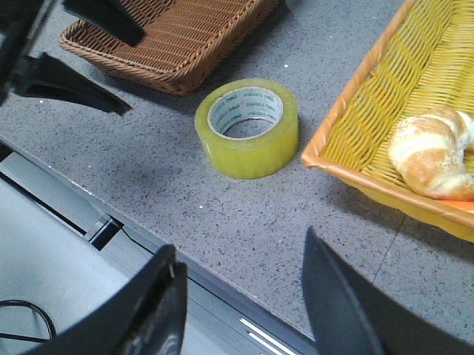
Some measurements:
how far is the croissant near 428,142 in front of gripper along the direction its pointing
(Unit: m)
About 0.20 m
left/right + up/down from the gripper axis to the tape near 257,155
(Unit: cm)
Right: 2 cm, then down: 4 cm
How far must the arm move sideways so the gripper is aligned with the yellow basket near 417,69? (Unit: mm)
Right: 205 mm
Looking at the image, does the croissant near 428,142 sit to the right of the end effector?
Yes
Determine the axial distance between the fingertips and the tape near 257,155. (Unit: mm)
About 249 mm
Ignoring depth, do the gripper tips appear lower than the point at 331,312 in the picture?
No
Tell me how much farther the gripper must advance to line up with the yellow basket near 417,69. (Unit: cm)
About 34 cm
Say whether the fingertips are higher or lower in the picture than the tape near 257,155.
Lower
